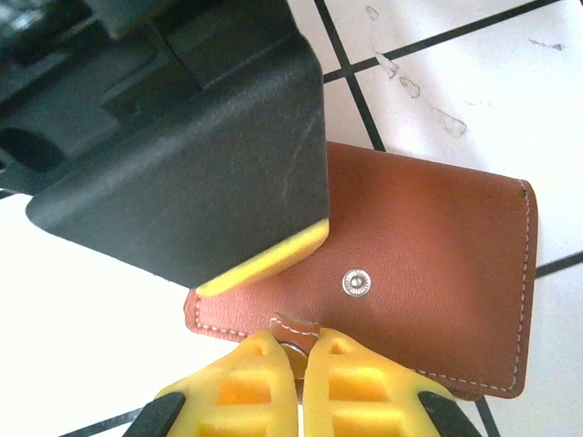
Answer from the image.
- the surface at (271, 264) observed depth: 3 inches
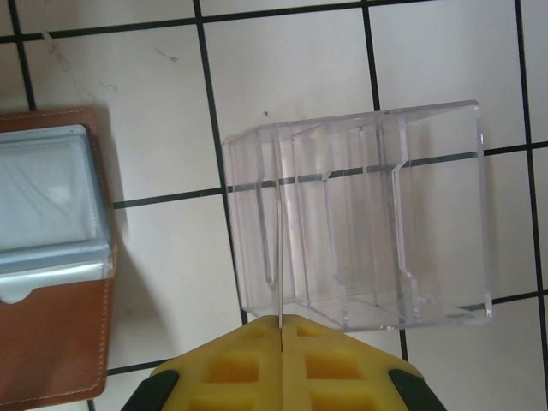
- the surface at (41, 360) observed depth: 7 inches
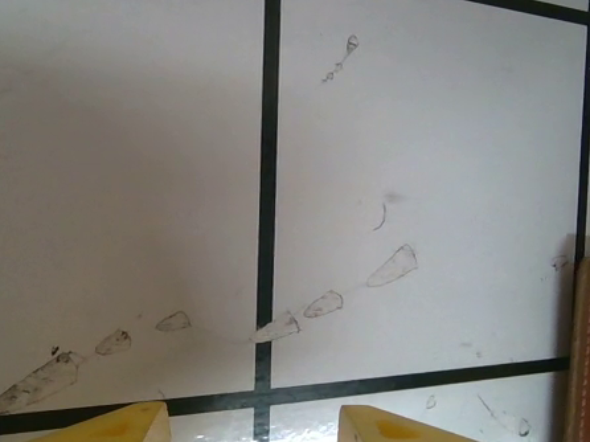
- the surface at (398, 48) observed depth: 5 inches
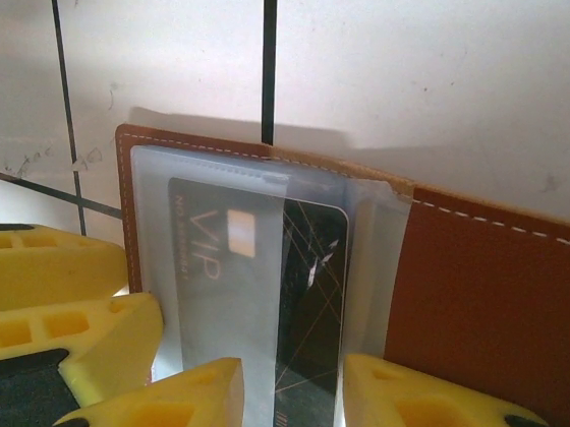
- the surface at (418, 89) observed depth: 3 inches
